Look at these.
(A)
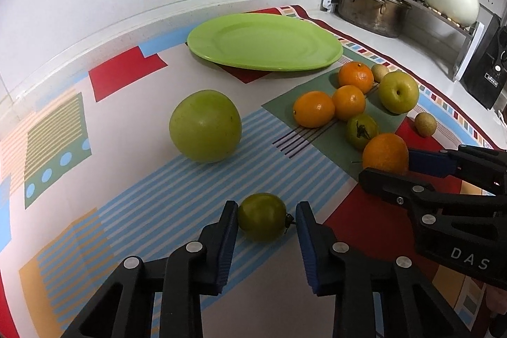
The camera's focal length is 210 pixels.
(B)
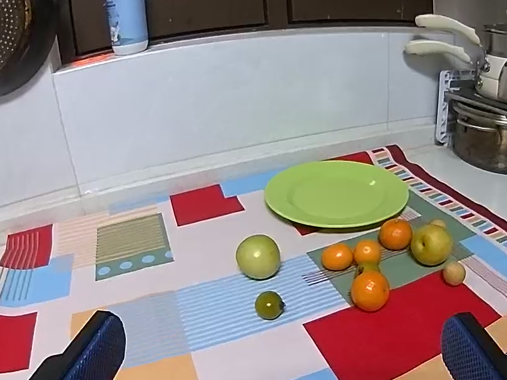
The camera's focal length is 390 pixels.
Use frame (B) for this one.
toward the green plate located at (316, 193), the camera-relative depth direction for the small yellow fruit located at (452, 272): farther
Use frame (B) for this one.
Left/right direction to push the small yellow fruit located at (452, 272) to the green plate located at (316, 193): left.
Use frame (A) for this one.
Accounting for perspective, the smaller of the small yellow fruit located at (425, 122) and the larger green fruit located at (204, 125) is the small yellow fruit.
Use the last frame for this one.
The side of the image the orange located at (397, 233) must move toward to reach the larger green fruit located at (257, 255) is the left.
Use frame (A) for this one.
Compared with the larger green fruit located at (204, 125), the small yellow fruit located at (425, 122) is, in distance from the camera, farther.
